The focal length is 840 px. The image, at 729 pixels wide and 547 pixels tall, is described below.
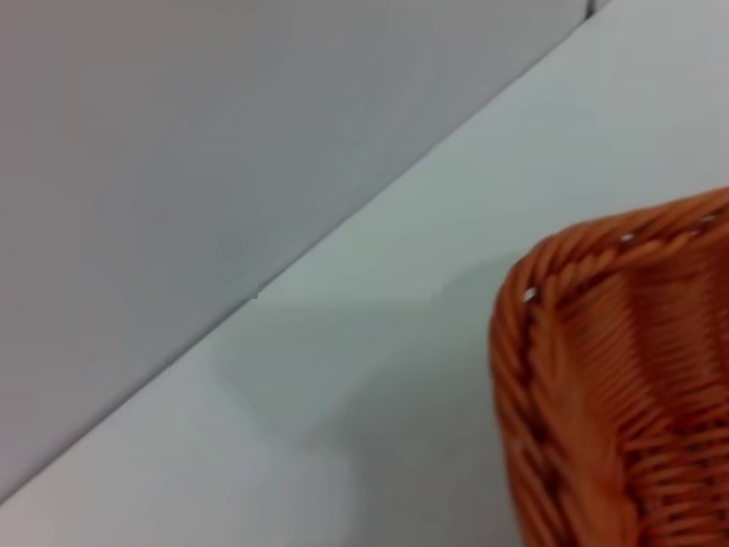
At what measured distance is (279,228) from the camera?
31.6cm

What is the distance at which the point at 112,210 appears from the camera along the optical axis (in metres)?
0.240

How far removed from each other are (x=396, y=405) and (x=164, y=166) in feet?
0.419

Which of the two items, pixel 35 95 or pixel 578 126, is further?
pixel 578 126

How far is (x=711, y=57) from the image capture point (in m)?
0.358

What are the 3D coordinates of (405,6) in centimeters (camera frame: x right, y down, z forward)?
(1.3, -8.8, 27.9)

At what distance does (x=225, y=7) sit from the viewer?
21.6 centimetres

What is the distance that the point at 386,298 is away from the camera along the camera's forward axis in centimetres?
33.2

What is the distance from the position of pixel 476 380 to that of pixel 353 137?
101mm

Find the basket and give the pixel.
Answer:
[649,416]

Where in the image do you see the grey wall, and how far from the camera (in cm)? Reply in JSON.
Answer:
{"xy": [113, 153], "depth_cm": 22.4}

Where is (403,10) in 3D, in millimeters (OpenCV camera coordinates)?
(13, -87, 279)

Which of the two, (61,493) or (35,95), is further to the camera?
(61,493)

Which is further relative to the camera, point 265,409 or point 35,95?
point 265,409

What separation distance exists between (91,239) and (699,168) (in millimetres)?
232

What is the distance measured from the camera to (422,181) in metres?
0.352

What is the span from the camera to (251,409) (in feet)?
1.052

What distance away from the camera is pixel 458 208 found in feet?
1.129

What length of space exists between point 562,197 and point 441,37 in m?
0.081
